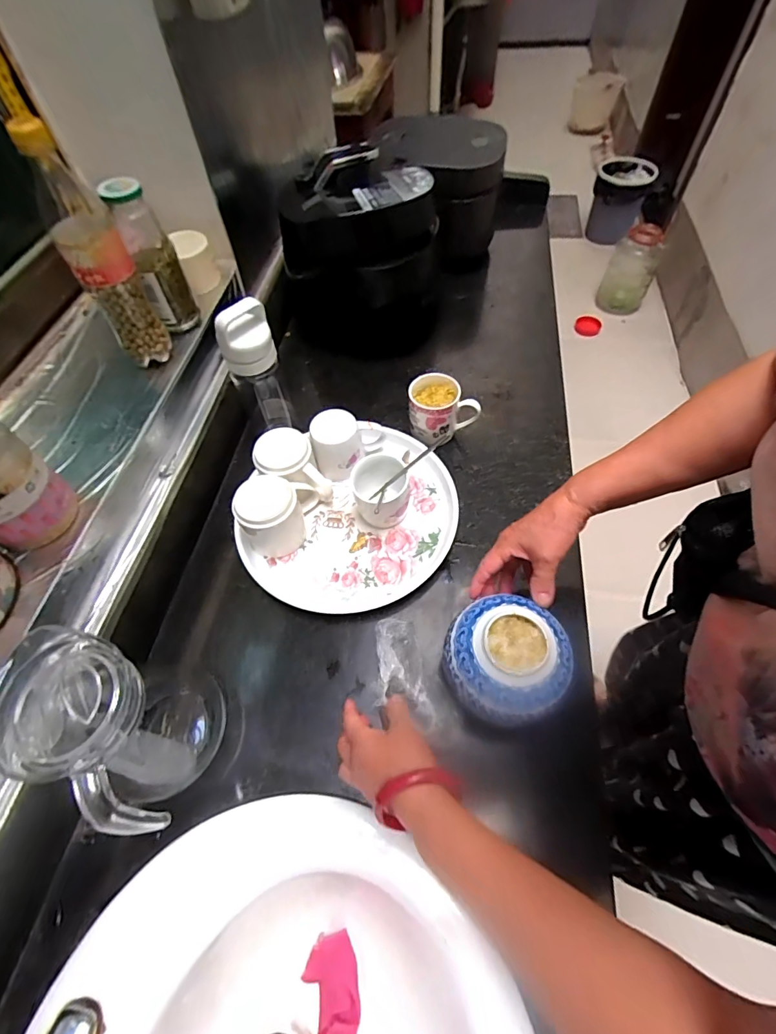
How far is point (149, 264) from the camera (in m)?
0.523
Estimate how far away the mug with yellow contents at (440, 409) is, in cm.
68.7
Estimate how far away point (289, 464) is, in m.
0.586
